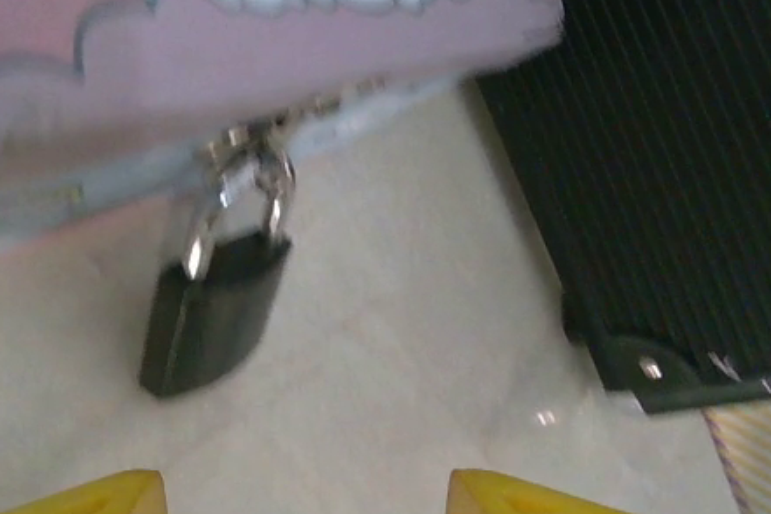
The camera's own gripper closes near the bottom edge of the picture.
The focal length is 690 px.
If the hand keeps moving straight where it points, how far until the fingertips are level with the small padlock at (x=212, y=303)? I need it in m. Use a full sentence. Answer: The small padlock at (x=212, y=303) lies ahead of the gripper tips, along the gripper axis, by 0.042 meters.
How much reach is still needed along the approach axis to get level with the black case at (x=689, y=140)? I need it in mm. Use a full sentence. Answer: Projected onto the approach axis, the distance from the fingertips to the black case at (x=689, y=140) comes to 147 millimeters.
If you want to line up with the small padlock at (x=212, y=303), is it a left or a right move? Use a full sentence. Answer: Relative to the end effector, the small padlock at (x=212, y=303) falls on the left.
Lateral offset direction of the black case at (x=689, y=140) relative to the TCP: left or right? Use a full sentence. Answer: The lateral correction needed for the black case at (x=689, y=140) is to the right.
